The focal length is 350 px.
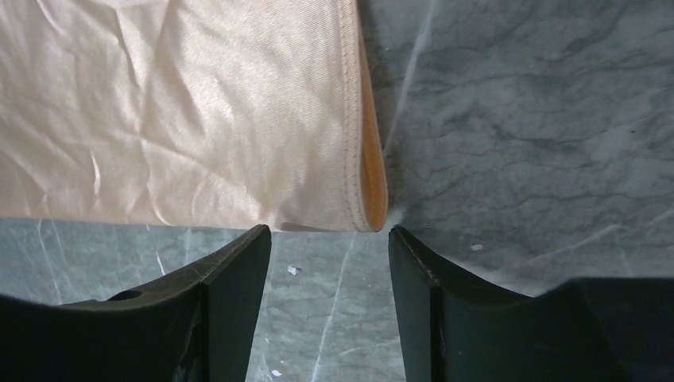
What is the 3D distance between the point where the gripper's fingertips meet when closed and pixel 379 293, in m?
0.045

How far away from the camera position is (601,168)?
111 millimetres

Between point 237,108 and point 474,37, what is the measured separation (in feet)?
0.346

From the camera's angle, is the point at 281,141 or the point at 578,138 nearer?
the point at 578,138

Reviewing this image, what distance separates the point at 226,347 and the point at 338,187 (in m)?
0.069

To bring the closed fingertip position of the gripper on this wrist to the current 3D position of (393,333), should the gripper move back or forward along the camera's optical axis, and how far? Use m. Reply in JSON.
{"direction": "forward", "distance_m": 0.026}

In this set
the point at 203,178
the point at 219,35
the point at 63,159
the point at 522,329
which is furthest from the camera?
the point at 63,159

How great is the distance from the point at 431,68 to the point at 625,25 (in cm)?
5.5

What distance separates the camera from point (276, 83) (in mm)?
146

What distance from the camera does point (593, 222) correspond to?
118 millimetres

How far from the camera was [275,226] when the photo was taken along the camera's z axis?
0.552 feet

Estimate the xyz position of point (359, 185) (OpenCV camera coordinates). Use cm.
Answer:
(0.6, -0.2, 13.0)

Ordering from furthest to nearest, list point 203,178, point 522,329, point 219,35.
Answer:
point 203,178 → point 219,35 → point 522,329

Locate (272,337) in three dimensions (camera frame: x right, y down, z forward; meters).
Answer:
(-0.046, 0.095, 0.221)

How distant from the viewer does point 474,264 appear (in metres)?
0.143

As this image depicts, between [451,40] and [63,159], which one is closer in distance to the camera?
[451,40]

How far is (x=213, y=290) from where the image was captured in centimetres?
8.3

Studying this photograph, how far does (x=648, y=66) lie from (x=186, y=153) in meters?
0.197

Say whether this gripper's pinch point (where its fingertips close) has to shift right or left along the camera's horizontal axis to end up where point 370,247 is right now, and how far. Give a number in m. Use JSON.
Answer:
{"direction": "right", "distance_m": 0.019}

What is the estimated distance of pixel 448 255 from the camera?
0.146 metres

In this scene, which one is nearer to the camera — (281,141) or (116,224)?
(281,141)

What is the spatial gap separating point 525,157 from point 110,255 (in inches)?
11.81

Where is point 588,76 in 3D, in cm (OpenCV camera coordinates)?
(7.5, -3.4, 10.4)

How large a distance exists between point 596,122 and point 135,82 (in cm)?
21.1

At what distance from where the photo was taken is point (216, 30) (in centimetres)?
15.0

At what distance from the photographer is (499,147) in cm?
12.2

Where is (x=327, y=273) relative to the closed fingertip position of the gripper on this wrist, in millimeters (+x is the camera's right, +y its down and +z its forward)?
(-2, 25, 31)
